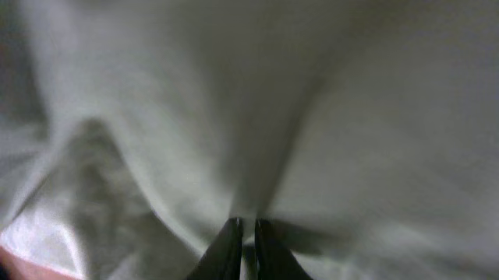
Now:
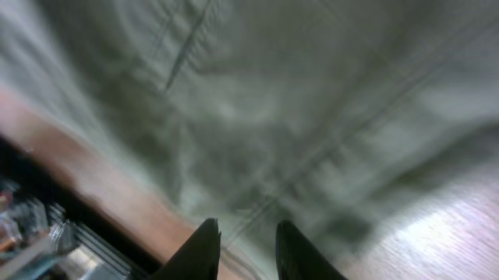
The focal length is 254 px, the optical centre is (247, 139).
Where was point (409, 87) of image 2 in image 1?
out of view
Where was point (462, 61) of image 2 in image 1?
out of view
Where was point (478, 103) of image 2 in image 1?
out of view
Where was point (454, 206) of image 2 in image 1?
out of view
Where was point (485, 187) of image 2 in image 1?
out of view
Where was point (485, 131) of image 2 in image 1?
out of view
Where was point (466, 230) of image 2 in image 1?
out of view
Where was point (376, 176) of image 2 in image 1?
out of view
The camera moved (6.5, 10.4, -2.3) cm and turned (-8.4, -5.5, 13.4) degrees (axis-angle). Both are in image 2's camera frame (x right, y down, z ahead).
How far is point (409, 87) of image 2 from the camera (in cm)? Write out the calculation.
In image 1: out of view, so can't triangulate
Depth by eye ≈ 11.4 cm
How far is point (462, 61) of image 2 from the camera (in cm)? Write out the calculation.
In image 1: out of view, so can't triangulate
Depth by eye ≈ 10.2 cm
